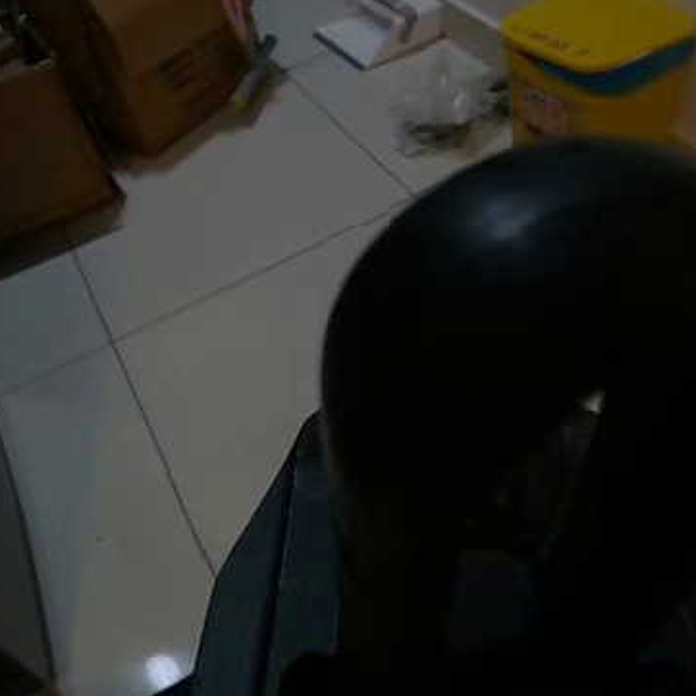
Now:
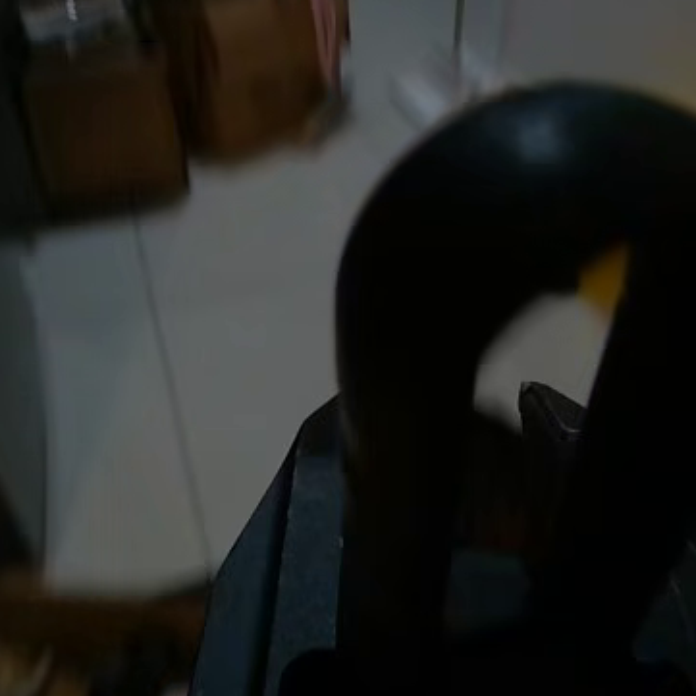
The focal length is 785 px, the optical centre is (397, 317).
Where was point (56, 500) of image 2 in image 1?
[47, 595]
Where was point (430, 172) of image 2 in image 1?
on the gripper
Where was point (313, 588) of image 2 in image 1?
on the gripper
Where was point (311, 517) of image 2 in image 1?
on the gripper
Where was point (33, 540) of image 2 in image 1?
[27, 657]
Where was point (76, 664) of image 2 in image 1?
out of view
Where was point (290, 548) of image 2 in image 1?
on the gripper
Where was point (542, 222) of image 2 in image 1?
on the gripper
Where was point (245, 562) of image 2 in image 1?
on the gripper
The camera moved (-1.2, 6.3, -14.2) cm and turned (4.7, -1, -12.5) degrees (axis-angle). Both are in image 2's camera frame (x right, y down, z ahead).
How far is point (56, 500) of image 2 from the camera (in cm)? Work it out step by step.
Match in image 1: (47, 595)
Lens distortion: small
With the camera's turn undone = (47, 595) rotated by (-4.7, 1, 12.5) degrees = (-6, 583)
Disparity in y = 583 - 500 = 83 px
Pixels from centre = 583 - 317 = 266 px
Depth = (focal length · move down - pixels from centre · move ahead) / disparity = (785 · 6.3 - 266 · (-14.2)) / 83 = (4945.5 - (-3777.2)) / 83 = 8722.7 / 83 = 105.1 cm
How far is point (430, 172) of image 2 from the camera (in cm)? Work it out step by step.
Match in image 1: it moves with the camera, so can't triangulate
Estimated depth ≈ 5.1 cm
